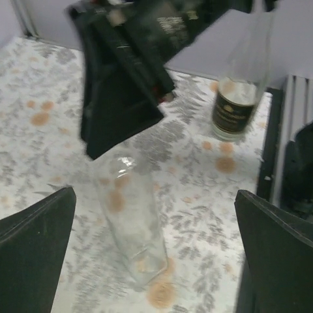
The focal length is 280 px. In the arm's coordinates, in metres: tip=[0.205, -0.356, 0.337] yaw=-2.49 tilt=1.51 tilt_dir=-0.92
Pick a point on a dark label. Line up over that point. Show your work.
Dark label: pixel (231, 110)
Where the gripper would land: (157, 303)
Offset right in the picture ≈ 0.130 m
Offset up in the picture ≈ 0.293 m
Picture right, in the arm's axes = (cos(yaw), sin(yaw)) = (cos(-2.49), sin(-2.49)) = (-0.795, -0.606)
Picture up, in the arm's axes = (-sin(yaw), cos(yaw)) = (0.606, -0.795)
Move = offset right × picture right + offset up × picture up = 0.130 × (-0.795, -0.606) + 0.293 × (0.606, -0.795) = (0.074, -0.312) m
Target = tip + move = (0.205, -0.356) + (0.074, -0.312) = (0.279, -0.668) m
Length of the move = √(0.074² + (-0.312)²) = 0.321 m
Lined up before the move (within 0.02 m)? 0.321 ≥ 0.02, so no
